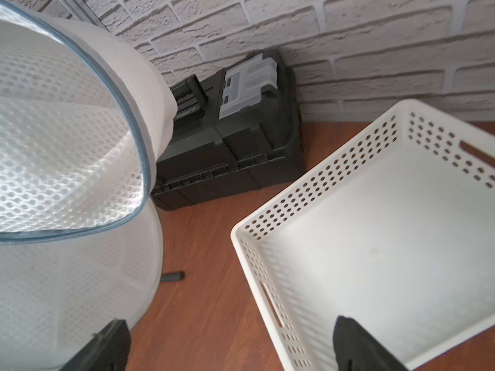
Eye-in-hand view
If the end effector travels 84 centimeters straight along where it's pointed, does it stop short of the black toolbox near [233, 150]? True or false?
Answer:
false
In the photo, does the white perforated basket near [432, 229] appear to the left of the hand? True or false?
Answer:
false
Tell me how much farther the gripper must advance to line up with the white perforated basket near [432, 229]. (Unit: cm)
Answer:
About 21.7 centimeters, forward only.
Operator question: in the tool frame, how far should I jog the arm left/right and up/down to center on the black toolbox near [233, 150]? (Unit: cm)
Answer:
Move 0.1 centimeters left and 3.6 centimeters down.
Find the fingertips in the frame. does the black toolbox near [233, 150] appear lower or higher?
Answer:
In the frame, the black toolbox near [233, 150] appears higher than the fingertips.
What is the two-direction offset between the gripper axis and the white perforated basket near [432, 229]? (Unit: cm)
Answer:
You'd move 27.2 centimeters right and 9.8 centimeters down.
